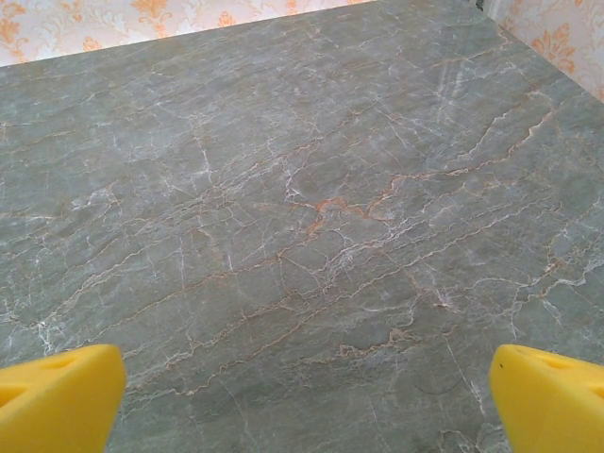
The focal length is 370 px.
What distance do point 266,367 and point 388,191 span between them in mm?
117

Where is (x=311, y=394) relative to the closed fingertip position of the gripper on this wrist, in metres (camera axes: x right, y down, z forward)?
(0.002, 0.033, 0.054)

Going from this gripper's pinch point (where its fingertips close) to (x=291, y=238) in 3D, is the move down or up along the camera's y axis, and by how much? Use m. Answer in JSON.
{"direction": "up", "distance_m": 0.027}

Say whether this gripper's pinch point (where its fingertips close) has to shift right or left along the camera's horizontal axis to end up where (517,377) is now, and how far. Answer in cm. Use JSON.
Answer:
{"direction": "right", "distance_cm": 4.7}

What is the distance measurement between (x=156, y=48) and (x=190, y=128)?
144 millimetres

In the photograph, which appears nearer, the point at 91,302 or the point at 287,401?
the point at 287,401

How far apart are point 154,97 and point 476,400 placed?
297 millimetres

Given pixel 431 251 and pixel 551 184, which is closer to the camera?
pixel 431 251

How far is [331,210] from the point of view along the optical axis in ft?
0.68

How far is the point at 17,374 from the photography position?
0.07 m

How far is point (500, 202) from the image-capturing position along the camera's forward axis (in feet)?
0.66

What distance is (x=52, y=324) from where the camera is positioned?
17.5cm

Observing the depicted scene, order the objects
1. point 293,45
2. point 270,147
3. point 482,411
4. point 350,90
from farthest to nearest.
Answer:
1. point 293,45
2. point 350,90
3. point 270,147
4. point 482,411

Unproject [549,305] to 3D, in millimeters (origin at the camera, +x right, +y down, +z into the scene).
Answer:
(108, 36, 163)

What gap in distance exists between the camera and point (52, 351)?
0.17 meters

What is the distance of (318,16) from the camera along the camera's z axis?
0.37 meters

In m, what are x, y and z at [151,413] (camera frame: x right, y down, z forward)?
(-0.062, 0.077, 0.147)

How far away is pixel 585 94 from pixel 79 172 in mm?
351

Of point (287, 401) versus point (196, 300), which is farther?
point (196, 300)

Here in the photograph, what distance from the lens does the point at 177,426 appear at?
14.4 centimetres

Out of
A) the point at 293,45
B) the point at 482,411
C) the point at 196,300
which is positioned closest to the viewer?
the point at 482,411

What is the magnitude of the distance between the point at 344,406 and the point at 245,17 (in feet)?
1.29

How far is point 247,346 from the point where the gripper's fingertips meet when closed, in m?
0.07

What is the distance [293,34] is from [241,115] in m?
0.13

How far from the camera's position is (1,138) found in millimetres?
277

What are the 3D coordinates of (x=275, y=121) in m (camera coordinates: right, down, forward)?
(-0.022, -0.073, 0.263)

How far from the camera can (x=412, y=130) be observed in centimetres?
24.5
